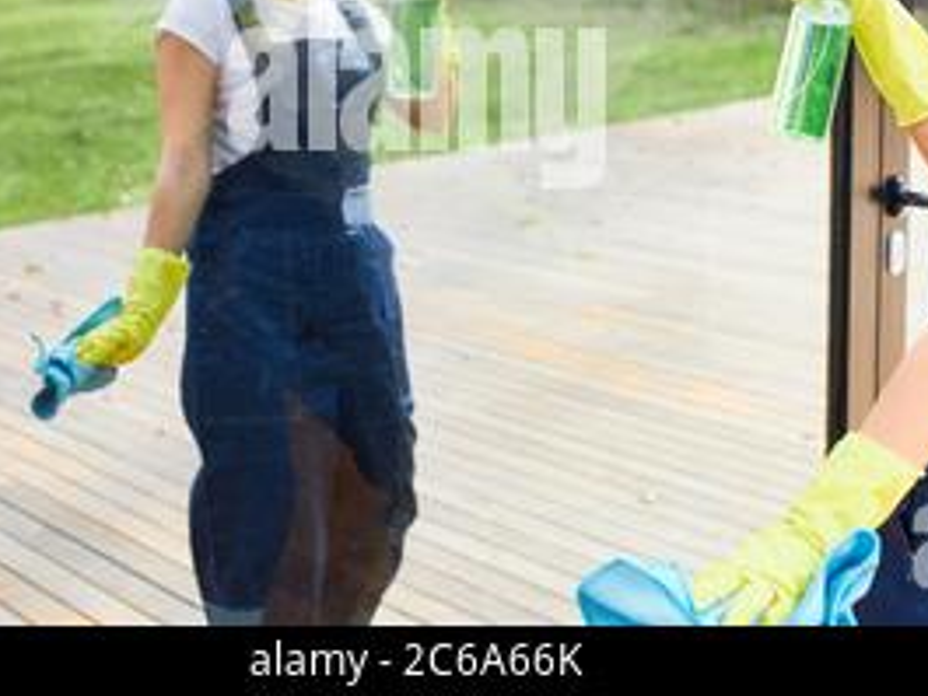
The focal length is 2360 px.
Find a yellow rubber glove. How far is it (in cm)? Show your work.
Location: (807, 533)
Endpoints: (702, 606), (898, 456)
Apparent size = √((898 - 702)² + (606 - 456)²) = 247 px
Actual size ≈ 19.4 cm
Distance = focal length × actual size / apparent size = 2360 × 19.4 / 247 = 185.4 cm
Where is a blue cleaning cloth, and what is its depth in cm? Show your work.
Location: (681, 610)
Endpoints: (579, 599), (873, 578)
Apparent size = √((873 - 579)² + (599 - 578)²) = 295 px
Actual size ≈ 22.2 cm
Distance = focal length × actual size / apparent size = 2360 × 22.2 / 295 = 177.6 cm
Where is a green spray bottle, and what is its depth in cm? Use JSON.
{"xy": [817, 43], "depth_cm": 231.6}
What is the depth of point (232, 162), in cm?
251.1
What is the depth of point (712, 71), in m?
3.23
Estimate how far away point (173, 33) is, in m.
2.48
